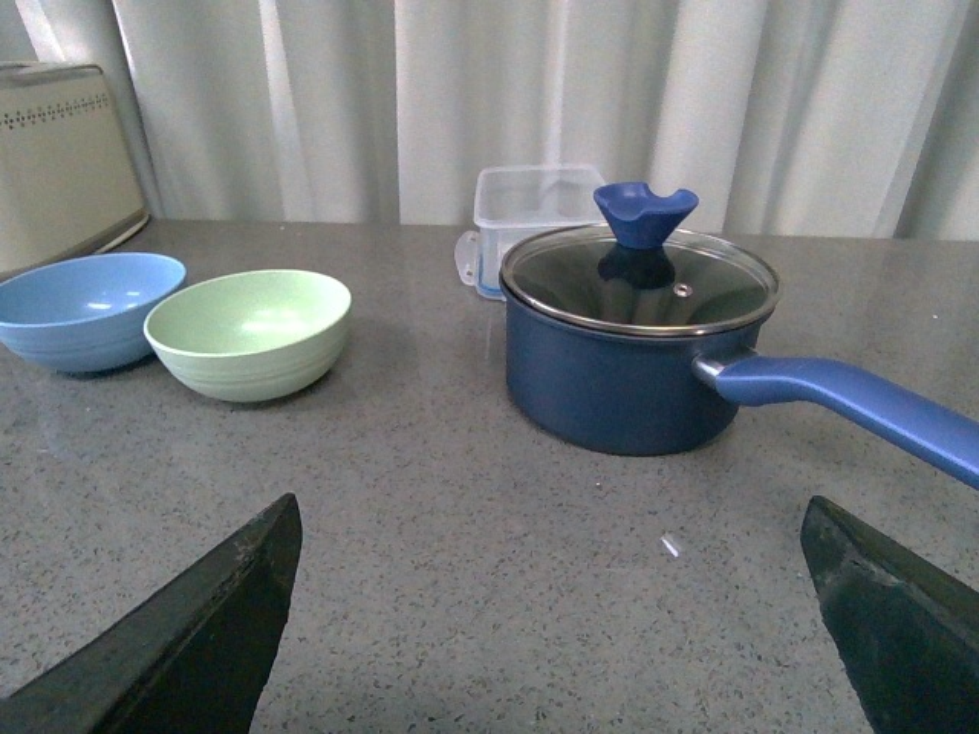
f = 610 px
Measured only along the gripper's pointing direction, how far away from the fingertips is the dark navy pot located at (638, 344)? Report lengths in inches. Digits only. 8.3
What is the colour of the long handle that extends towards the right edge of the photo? The long handle is blue.
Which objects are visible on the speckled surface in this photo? The surface holds two bowls, a lidded pot, a clear plastic container and a partly visible beige object.
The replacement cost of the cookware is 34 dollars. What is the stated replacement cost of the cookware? 34 dollars
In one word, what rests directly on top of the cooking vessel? Lid
teleop check: sideways distance from claw to the dark navy pot located at (638, 344)? Report lengths in inches. right 2.7
